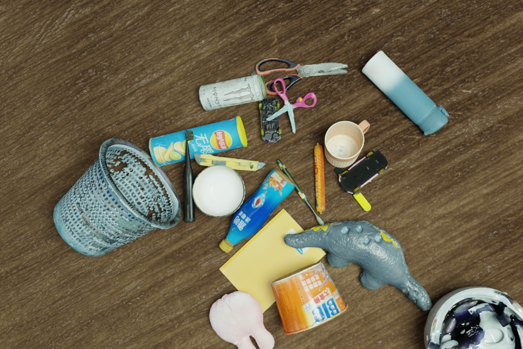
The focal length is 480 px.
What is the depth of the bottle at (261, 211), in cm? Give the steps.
Endpoints: (286, 176), (222, 249)
Physical span ~ 22.0 cm
Span in pixels = sqrt((286 - 222)**2 + (249 - 176)**2) = 97 px
Distance from the camera = focal length * physical span / span in pixels = 480 * 22.0 / 97 = 108.9 cm
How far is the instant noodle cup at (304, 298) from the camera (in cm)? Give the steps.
Endpoints: (278, 311), (336, 286)
Physical span ~ 13.4 cm
Span in pixels = sqrt((336 - 278)**2 + (311 - 286)**2) = 63 px
Distance from the camera = focal length * physical span / span in pixels = 480 * 13.4 / 63 = 102.1 cm
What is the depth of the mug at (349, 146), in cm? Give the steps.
Endpoints: (346, 120), (346, 167)
Physical span ~ 10.3 cm
Span in pixels = 167 - 120 = 47 px
Distance from the camera = focal length * physical span / span in pixels = 480 * 10.3 / 47 = 105.2 cm
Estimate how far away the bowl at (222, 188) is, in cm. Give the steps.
Endpoints: (192, 191), (245, 191)
Physical span ~ 11.9 cm
Span in pixels = 245 - 192 = 53 px
Distance from the camera = focal length * physical span / span in pixels = 480 * 11.9 / 53 = 107.8 cm
